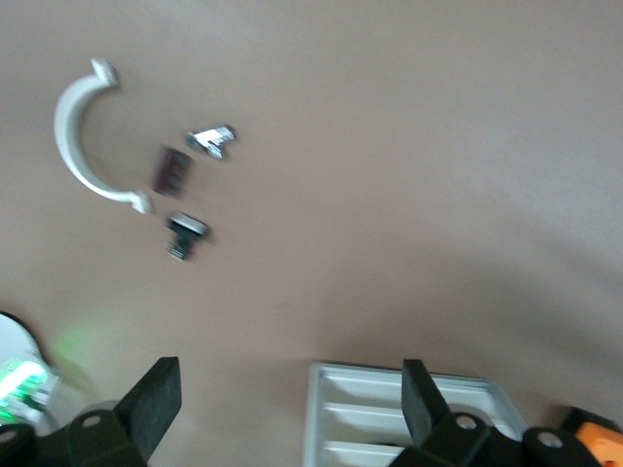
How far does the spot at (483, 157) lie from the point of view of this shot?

approx. 49.7cm

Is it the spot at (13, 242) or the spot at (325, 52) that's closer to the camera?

the spot at (325, 52)

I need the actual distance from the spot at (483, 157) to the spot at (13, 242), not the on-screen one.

approx. 70.2cm

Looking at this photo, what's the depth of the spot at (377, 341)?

approx. 58.1cm

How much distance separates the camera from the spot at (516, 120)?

approx. 48.2cm

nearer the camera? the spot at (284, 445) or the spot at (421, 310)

the spot at (421, 310)

